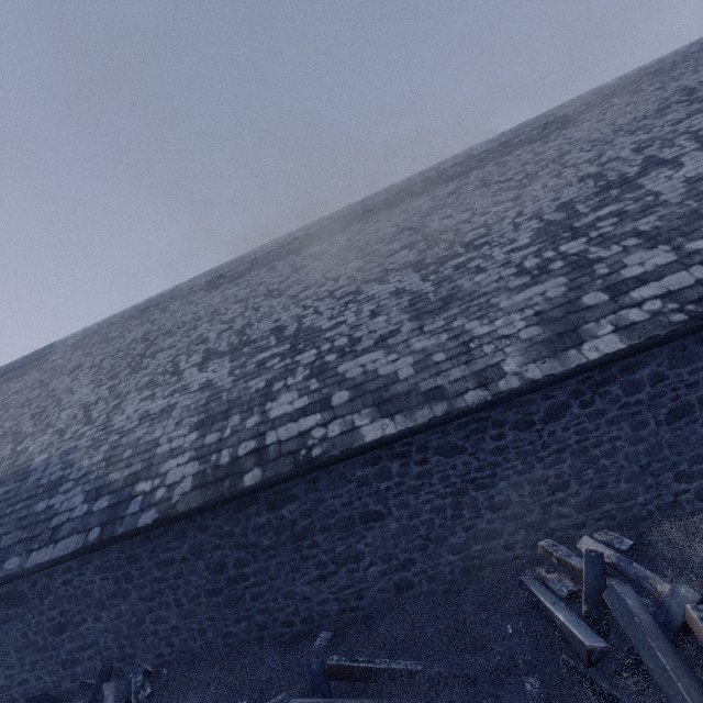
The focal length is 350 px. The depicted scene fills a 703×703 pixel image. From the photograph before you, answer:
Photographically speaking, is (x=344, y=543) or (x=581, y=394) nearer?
(x=581, y=394)

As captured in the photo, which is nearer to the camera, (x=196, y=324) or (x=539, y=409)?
(x=539, y=409)

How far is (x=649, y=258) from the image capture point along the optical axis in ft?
18.9

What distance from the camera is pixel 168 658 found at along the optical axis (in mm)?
6180

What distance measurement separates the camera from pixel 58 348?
13.3 m

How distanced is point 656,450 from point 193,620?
7.88 m

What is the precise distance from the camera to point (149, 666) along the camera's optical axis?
6.23m

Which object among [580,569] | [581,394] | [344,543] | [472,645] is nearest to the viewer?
[472,645]

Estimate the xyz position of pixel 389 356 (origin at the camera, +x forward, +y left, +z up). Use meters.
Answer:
(6.50, -0.70, -0.09)

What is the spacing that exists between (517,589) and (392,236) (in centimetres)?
829

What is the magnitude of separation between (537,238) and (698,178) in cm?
289

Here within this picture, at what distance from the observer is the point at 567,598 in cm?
445

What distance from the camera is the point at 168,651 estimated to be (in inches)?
243

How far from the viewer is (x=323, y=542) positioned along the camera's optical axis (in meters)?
5.74

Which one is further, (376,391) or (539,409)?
(376,391)

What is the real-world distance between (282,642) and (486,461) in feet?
14.9

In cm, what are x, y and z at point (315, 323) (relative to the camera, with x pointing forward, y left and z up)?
(817, 83, 65)

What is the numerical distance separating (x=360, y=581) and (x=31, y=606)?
624 cm

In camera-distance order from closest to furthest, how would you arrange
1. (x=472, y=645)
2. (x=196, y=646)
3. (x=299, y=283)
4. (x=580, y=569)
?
1. (x=472, y=645)
2. (x=580, y=569)
3. (x=196, y=646)
4. (x=299, y=283)

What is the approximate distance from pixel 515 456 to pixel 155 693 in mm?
6738

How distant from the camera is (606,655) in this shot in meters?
3.54

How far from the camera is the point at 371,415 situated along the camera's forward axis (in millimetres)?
5723

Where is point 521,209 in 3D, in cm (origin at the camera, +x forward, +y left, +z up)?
(824, -398, 334)
